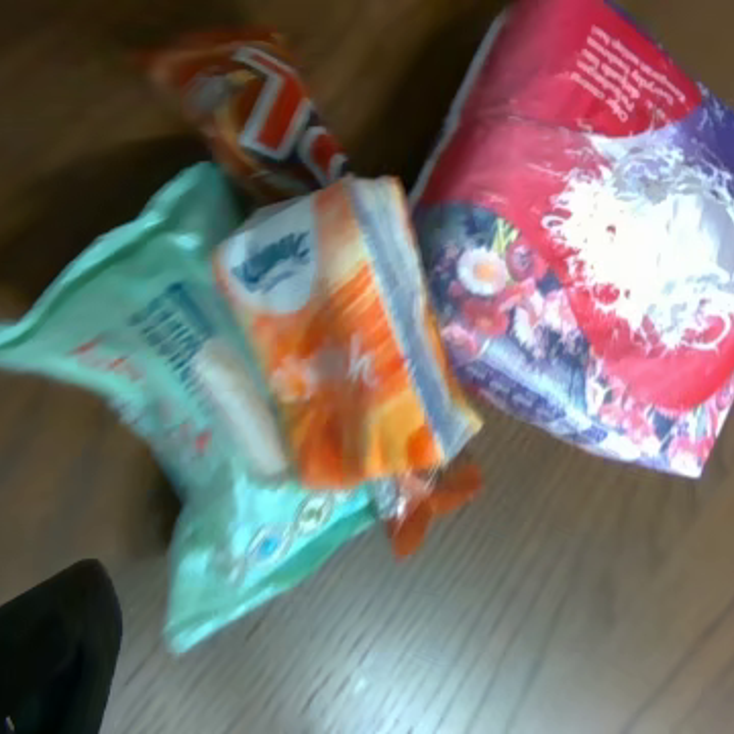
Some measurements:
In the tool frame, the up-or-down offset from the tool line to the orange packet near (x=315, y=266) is 0.026 m up.
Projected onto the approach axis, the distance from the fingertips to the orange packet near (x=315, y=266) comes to 0.083 m.
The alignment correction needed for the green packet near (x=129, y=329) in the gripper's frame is 0.079 m left and 0.009 m up.
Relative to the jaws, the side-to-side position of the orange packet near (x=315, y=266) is 0.029 m left.
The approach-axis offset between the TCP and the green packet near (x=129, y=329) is 0.086 m.
